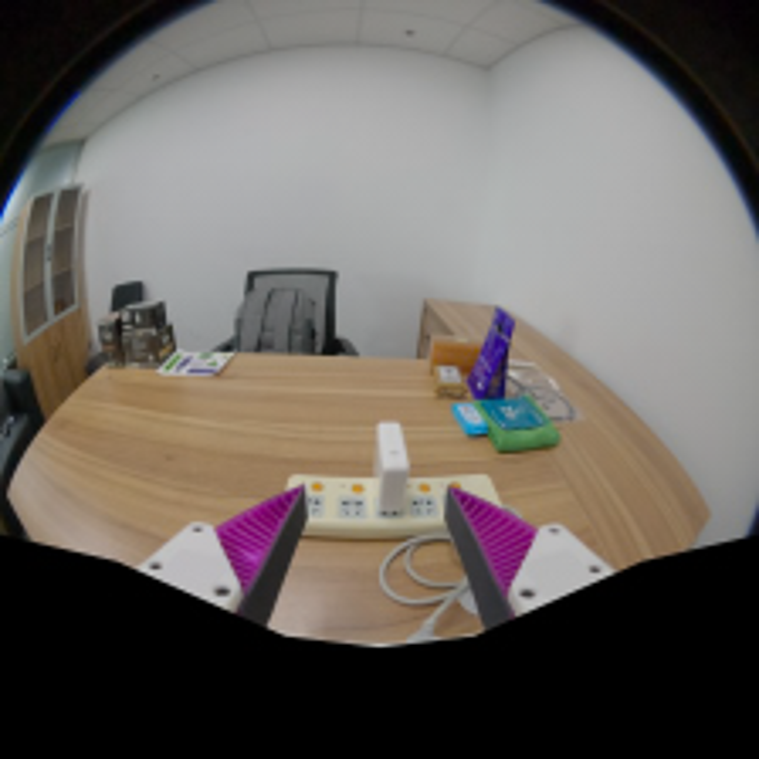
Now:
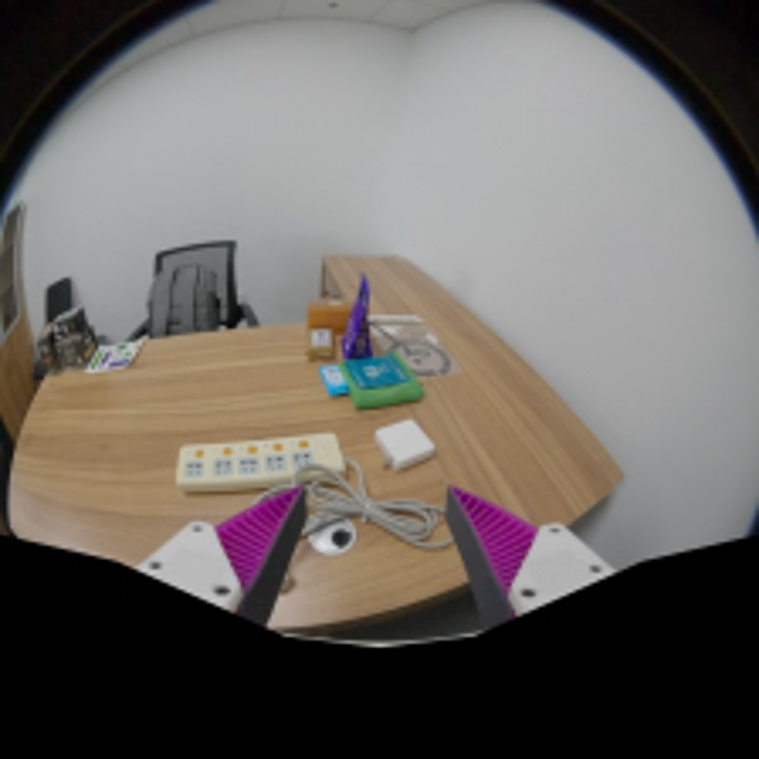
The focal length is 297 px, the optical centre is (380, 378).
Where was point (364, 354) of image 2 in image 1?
[497, 394]
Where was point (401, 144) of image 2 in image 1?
[495, 189]
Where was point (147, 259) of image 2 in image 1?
[236, 279]
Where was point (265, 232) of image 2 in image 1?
[362, 270]
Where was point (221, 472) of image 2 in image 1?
[351, 513]
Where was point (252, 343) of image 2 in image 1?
[367, 373]
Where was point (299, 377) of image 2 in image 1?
[429, 413]
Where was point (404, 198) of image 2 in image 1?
[503, 245]
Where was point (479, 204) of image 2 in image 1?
[583, 251]
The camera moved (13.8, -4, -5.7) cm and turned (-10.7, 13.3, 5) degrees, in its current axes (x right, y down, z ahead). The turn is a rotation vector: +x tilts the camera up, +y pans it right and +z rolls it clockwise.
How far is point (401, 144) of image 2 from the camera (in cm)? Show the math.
Same point in image 1: (495, 189)
Lens distortion: too large to triangulate
Depth by eye ≈ 133.1 cm
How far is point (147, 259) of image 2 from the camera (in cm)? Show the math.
Same point in image 1: (236, 279)
Lens distortion: too large to triangulate
Depth by eye ≈ 127.4 cm
